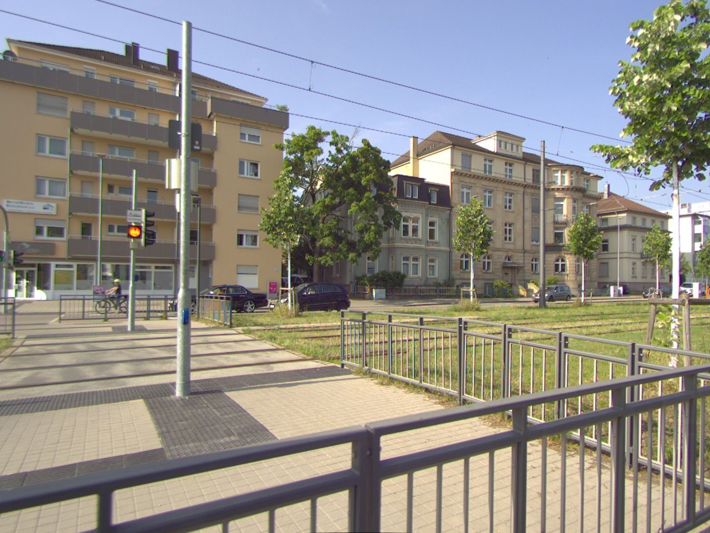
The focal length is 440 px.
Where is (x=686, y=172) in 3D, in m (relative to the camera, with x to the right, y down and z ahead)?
(4.56, -1.25, 5.95)

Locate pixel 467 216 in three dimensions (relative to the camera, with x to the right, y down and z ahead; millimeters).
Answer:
(5942, -2536, 22925)

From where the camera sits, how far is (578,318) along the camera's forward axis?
17.6 m

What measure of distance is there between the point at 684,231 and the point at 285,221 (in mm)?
85485

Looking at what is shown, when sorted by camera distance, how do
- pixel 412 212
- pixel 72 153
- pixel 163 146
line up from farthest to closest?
1. pixel 412 212
2. pixel 72 153
3. pixel 163 146

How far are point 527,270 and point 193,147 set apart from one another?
181 ft

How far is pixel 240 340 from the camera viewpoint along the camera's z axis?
10431 mm

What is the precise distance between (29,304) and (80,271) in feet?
22.6

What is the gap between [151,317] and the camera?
16358mm

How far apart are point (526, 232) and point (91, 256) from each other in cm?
4697

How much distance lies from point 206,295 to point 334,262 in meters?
26.4

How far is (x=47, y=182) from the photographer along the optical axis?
30623mm

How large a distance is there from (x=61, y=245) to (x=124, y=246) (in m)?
4.12

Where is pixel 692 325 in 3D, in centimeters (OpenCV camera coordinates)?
(1180, 197, 1507)

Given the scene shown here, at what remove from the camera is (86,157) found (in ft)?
99.0

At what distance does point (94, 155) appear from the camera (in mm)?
30406

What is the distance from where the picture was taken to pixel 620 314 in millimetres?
19897

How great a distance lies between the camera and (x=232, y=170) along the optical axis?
116 ft

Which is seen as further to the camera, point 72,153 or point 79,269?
point 79,269

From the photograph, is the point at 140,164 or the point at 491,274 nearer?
the point at 140,164

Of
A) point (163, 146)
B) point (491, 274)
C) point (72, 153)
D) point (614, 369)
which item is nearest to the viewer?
point (163, 146)

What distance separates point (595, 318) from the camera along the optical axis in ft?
58.4

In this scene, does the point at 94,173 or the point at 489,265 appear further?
the point at 489,265
